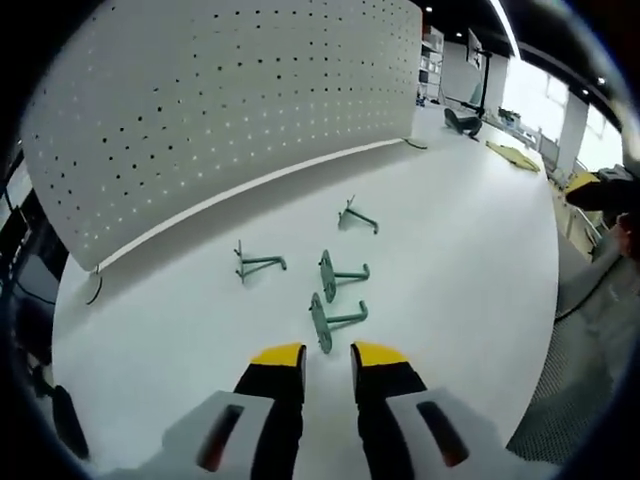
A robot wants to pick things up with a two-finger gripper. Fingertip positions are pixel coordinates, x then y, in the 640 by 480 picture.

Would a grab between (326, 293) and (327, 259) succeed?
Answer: No

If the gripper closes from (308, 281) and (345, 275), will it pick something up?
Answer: Yes

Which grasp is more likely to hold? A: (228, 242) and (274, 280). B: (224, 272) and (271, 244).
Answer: B

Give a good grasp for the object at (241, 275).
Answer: [[220, 271], [285, 253]]

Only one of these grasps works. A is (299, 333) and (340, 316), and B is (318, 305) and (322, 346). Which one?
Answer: A

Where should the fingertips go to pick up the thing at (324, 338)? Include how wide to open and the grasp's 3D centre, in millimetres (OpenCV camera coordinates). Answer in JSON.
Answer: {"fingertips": [[299, 328], [339, 318]], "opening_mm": 31, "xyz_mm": [-4, 59, 149]}

